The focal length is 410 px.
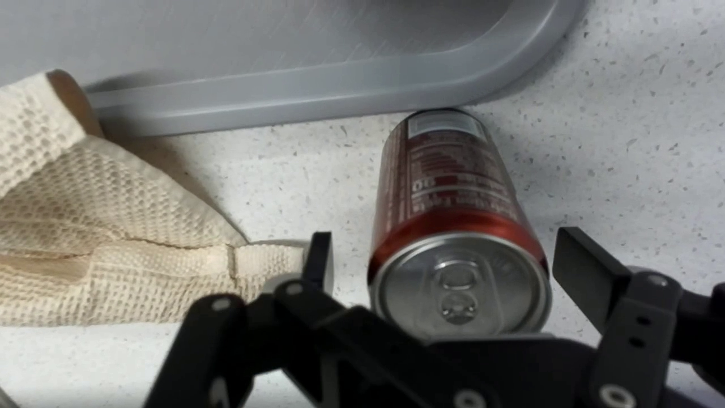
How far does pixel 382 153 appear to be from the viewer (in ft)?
0.709

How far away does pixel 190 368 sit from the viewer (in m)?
0.084

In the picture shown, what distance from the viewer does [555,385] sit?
0.080 m

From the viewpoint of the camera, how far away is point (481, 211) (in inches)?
4.94

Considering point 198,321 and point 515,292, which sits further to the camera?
point 515,292

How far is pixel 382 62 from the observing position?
18.7 centimetres

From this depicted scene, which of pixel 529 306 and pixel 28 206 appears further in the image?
pixel 28 206

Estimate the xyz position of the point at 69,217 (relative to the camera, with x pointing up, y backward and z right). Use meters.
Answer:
(-0.009, -0.218, -0.156)

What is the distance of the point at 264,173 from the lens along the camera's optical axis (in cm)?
22.8

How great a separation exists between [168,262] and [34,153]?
0.091 metres

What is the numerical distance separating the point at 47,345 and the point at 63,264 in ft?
0.458

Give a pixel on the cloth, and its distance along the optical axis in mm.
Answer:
(142, 198), 212 mm

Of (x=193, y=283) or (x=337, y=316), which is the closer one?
(x=337, y=316)

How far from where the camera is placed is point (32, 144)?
168 mm

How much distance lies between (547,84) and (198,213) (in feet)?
0.627

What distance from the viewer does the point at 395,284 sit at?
0.425 ft

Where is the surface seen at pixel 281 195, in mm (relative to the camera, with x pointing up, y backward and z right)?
(2, -234, -48)

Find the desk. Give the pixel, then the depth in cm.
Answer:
(652, 141), 20.0 cm

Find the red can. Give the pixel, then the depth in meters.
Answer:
(448, 176), 0.142 meters

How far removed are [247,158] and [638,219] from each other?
8.40 inches
